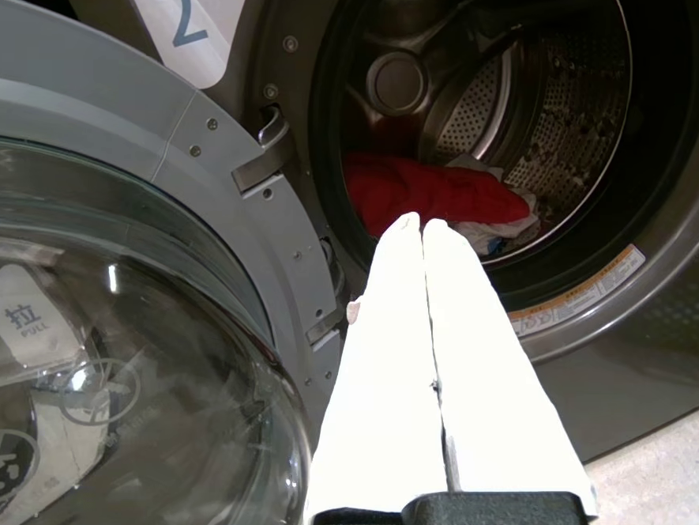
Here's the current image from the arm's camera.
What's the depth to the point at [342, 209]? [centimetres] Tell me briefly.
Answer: Along the camera's viewing axis, the point at [342, 209] is 51.1 centimetres out.
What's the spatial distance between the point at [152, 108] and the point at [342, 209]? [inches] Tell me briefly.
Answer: The distance from the point at [152, 108] to the point at [342, 209] is 8.8 inches.
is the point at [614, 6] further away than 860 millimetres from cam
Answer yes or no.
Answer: no
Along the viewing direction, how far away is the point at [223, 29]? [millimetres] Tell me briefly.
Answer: The z-distance from the camera to the point at [223, 29] is 368 millimetres.
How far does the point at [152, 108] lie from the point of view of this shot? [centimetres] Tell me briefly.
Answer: Along the camera's viewing axis, the point at [152, 108] is 32.5 centimetres out.
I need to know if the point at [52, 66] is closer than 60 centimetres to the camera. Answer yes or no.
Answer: yes
